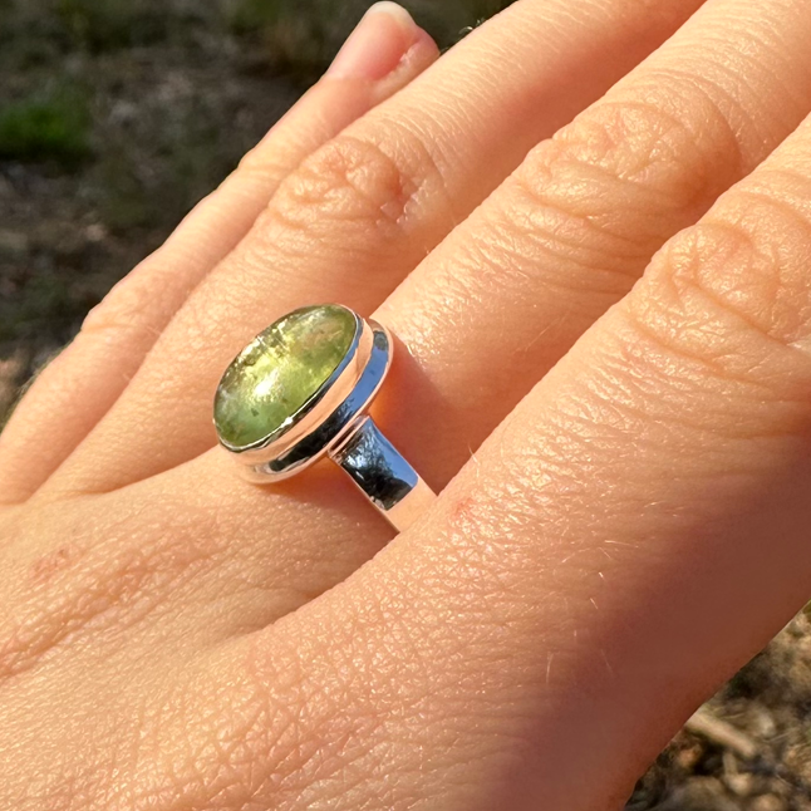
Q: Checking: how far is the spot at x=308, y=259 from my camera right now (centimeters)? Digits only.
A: 16.0
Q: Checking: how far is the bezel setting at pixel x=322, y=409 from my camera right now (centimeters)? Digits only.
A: 13.6
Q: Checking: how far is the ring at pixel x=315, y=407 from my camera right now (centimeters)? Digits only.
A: 13.6
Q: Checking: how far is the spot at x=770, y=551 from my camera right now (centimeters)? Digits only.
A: 12.6
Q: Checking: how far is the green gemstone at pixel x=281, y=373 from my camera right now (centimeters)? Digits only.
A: 13.9
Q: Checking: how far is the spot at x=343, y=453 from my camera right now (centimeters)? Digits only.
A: 13.8
